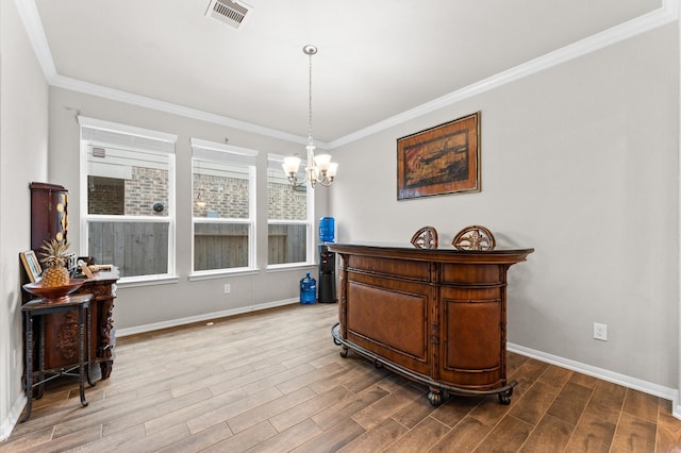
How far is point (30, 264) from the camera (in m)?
2.217
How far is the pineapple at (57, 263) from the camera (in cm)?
208.4
